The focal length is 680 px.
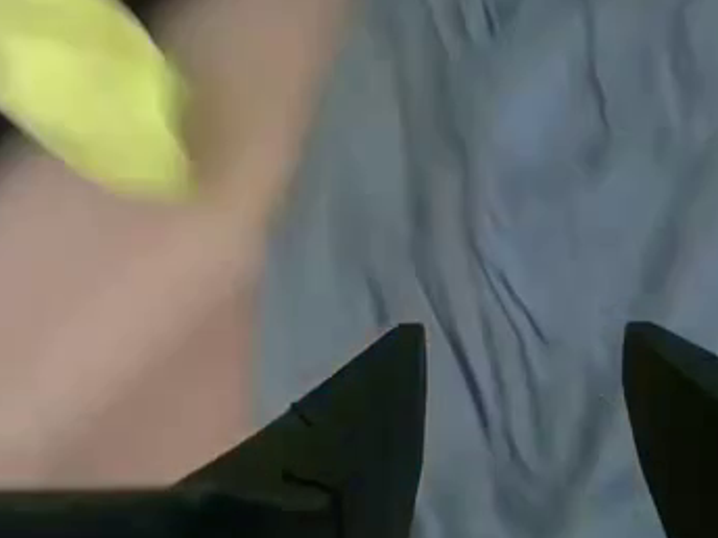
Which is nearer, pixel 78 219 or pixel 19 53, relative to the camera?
pixel 19 53

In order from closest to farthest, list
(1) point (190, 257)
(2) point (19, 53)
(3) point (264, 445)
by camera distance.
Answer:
(3) point (264, 445) < (2) point (19, 53) < (1) point (190, 257)

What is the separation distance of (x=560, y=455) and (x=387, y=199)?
0.461ft

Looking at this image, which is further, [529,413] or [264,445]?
[529,413]

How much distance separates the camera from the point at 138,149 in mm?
297

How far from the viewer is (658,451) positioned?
0.287 ft

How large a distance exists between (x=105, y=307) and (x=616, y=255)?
237 millimetres

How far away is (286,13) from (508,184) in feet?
0.442

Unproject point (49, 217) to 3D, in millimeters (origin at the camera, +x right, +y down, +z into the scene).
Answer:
(-142, -24, 341)

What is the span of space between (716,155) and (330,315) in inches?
7.67

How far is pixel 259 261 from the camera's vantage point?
324mm

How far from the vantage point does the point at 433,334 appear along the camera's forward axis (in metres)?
0.300

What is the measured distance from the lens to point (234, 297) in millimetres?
326

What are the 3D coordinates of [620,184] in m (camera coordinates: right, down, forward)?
(0.122, -0.039, 0.300)

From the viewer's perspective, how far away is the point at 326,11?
32.7cm

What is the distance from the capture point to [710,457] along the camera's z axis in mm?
72

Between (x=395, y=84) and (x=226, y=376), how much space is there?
0.512ft

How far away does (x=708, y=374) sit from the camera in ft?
0.260

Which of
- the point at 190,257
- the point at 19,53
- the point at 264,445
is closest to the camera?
the point at 264,445

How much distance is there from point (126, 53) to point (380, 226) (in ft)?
0.414

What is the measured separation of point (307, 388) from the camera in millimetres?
317

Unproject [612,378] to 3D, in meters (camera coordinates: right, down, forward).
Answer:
(0.114, 0.050, 0.292)
